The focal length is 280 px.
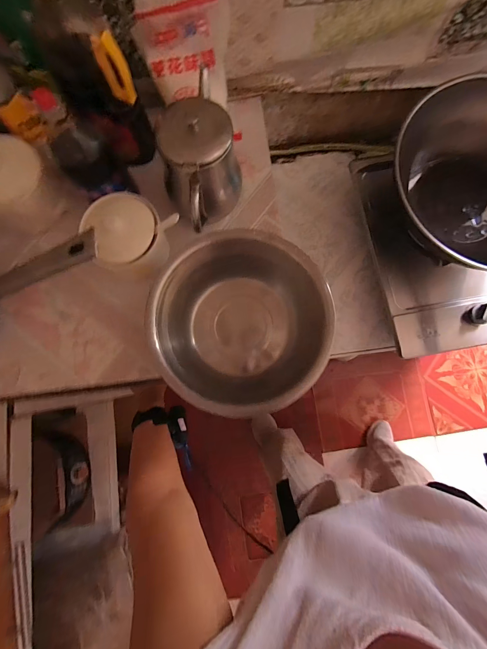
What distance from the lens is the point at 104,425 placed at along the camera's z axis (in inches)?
33.79

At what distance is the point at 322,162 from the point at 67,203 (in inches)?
22.38

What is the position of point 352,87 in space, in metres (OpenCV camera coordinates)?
(0.206, -0.448, 0.533)

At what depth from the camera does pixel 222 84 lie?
444 millimetres

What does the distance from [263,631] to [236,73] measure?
70.3 centimetres

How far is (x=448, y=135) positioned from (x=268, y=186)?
34.9 centimetres

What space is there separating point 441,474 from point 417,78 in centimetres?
134.3

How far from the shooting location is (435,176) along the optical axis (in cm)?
55.5

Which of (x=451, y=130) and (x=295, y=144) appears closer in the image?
(x=451, y=130)

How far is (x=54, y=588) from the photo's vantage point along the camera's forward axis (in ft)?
2.160

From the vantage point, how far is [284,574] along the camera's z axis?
25.8cm

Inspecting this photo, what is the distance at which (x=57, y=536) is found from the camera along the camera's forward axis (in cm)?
69.9

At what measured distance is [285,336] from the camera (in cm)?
43.9

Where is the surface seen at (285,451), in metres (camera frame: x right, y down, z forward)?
(0.109, 0.333, 0.739)

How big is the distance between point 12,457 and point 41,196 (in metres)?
0.447

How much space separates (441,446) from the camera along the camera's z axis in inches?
47.85

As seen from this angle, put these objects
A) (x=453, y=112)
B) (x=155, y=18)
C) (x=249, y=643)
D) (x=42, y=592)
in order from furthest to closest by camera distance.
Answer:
1. (x=42, y=592)
2. (x=453, y=112)
3. (x=155, y=18)
4. (x=249, y=643)

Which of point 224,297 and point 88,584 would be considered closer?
point 224,297

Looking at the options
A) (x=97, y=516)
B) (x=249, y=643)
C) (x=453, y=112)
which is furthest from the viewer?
(x=97, y=516)

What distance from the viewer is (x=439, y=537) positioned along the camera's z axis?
0.297 m

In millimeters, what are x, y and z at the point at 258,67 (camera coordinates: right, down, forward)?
(26, -437, 479)

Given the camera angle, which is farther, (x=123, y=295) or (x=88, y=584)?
(x=88, y=584)

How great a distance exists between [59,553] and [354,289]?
3.110 feet
